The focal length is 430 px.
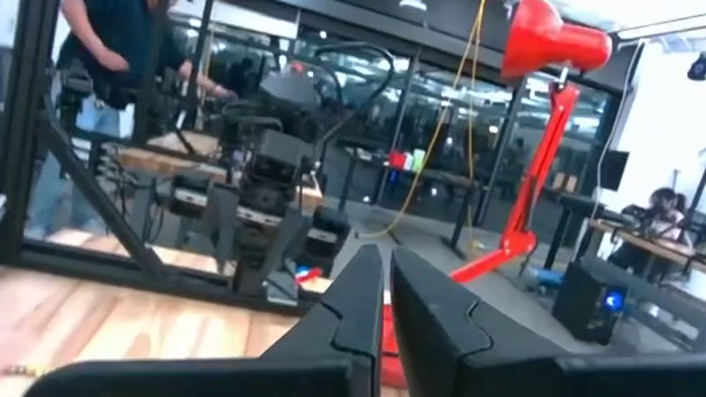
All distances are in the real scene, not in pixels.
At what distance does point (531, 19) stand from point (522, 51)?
4.3 cm

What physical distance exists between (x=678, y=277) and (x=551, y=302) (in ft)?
3.05

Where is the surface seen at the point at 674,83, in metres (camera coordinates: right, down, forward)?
(3.259, -1.165, 4.330)

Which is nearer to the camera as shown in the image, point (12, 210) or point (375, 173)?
point (12, 210)

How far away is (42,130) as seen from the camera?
0.62 meters

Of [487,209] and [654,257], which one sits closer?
[654,257]

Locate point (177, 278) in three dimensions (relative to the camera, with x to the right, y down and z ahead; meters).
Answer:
(-0.281, 0.128, 0.699)

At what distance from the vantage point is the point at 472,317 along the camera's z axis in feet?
0.23

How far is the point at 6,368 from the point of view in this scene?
456mm

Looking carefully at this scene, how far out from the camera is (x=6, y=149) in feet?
2.00

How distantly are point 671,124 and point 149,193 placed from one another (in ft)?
15.73

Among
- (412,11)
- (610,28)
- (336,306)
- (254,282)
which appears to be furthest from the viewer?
(412,11)

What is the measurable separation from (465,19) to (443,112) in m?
1.00

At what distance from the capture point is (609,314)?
10.041 feet

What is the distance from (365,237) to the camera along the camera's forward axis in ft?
13.70

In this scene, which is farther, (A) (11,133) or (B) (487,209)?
(B) (487,209)

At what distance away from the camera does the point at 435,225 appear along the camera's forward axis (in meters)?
4.91

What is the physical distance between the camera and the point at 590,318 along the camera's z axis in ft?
10.02

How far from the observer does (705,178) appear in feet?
11.36

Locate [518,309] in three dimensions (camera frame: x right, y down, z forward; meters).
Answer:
(1.264, 0.848, 3.338)

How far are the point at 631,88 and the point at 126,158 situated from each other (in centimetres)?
491.4

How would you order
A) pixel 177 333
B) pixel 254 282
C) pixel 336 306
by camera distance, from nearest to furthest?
pixel 336 306
pixel 177 333
pixel 254 282

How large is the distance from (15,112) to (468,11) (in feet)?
15.26
